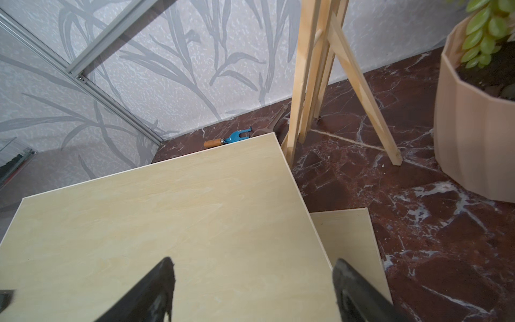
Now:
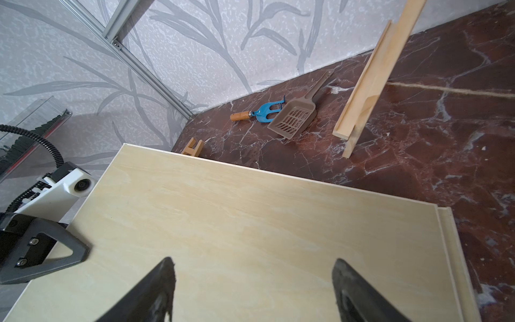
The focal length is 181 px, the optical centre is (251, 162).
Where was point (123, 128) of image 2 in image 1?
[91, 160]
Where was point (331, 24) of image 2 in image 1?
[282, 69]
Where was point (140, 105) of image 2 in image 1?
[108, 135]
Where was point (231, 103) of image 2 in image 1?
[202, 130]
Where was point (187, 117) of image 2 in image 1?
[158, 143]
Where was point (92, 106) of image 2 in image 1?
[55, 142]
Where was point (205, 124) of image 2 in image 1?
[178, 150]
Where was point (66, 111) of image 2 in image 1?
[30, 151]
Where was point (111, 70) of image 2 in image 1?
[75, 103]
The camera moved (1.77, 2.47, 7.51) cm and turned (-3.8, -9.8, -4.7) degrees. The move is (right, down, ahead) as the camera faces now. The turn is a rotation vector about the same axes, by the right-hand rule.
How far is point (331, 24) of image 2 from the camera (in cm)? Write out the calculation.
Match in image 1: (282, 69)
Lens distortion: small, but non-square pixels can throw off triangulation
Depth: about 44.0 cm
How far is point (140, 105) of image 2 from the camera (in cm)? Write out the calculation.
Match in image 1: (108, 135)
Lens distortion: small
Corrected for the turn = (108, 135) rotated by (3.8, 9.8, 4.7) degrees = (154, 117)
Shift in x = 154 - 140 = 14 px
Pixels from centre = 154 - 251 = -97 px
Depth = (focal length * move right - pixels from centre * move ahead) / shift = (181 * 1.77 - (-97) * 7.51) / 14 = (320.37 - (-728.47)) / 14 = 1048.84 / 14 = 74.9 cm
